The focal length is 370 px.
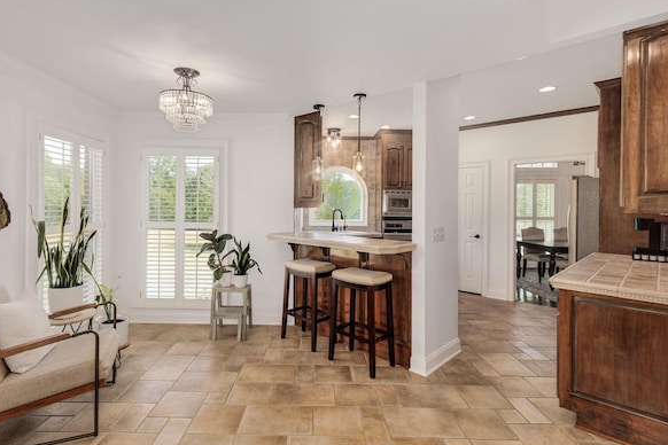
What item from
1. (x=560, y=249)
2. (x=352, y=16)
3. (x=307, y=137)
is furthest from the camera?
(x=560, y=249)

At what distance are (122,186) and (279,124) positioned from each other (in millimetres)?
2007

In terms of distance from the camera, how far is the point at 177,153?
14.0 ft

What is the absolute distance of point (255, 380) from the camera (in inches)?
115

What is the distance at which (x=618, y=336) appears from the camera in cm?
221

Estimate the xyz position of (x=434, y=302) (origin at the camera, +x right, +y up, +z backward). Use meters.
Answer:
(0.88, -0.70, -3.26)

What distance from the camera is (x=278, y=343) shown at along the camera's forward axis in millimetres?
3767

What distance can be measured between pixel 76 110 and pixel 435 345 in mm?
4069

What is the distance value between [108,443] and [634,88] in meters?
3.80

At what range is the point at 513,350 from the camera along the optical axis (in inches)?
145

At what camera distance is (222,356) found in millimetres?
3414

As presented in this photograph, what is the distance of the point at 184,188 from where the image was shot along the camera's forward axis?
430 centimetres

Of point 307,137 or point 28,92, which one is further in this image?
point 307,137

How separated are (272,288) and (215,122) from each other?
2.12 m

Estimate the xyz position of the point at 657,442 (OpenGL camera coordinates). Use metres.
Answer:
(1.81, -1.23, -2.13)

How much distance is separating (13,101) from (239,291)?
253 centimetres

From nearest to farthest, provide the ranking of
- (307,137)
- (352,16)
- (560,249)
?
(352,16)
(307,137)
(560,249)

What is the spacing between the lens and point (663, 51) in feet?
7.20

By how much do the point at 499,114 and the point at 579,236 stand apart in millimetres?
1904

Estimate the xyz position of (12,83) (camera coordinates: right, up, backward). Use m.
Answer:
(-2.53, 1.09, -2.77)

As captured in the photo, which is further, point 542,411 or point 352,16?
point 542,411

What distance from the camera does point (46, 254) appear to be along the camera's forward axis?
9.73 feet

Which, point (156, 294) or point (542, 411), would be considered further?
point (156, 294)
